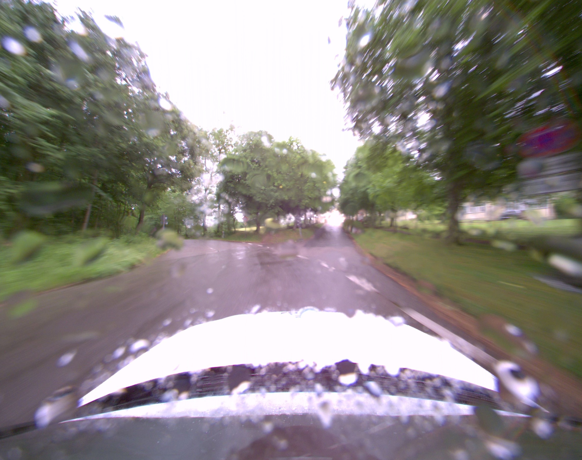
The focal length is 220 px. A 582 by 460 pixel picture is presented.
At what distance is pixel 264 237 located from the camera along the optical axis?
26.2 meters

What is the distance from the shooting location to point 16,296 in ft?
18.0

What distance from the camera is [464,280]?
16.0 ft

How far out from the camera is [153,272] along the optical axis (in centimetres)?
898

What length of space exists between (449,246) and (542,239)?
17.1 ft

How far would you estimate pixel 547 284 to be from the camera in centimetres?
394

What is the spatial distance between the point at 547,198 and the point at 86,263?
86.4 feet

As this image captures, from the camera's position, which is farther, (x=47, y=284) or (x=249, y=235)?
(x=249, y=235)

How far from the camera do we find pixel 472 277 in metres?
4.87

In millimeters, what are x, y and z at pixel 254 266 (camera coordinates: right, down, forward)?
(-1683, 1567, 9038)

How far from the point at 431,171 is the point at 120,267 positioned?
1623 cm

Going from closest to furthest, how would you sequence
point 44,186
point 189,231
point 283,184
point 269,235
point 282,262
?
1. point 282,262
2. point 44,186
3. point 283,184
4. point 269,235
5. point 189,231

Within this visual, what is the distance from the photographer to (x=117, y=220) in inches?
1058

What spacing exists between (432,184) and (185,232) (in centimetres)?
4942

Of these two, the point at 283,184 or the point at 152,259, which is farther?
the point at 283,184

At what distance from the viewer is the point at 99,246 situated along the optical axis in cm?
1054

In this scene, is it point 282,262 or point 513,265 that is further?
point 282,262

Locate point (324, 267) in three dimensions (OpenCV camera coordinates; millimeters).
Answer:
(1147, 1530, 8632)

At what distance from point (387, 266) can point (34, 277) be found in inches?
460

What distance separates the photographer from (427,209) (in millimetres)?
24075

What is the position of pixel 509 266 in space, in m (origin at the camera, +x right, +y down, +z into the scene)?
(5.14, 0.89, 5.22)

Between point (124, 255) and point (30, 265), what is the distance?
156 inches

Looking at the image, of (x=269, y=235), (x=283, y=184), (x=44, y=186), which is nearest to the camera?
(x=44, y=186)
